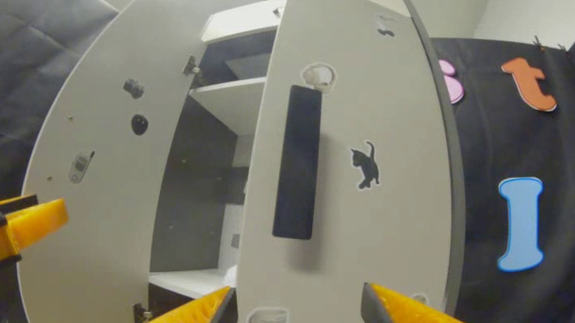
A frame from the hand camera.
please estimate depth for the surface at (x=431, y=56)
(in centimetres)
36.6

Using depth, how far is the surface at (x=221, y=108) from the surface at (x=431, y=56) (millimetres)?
490

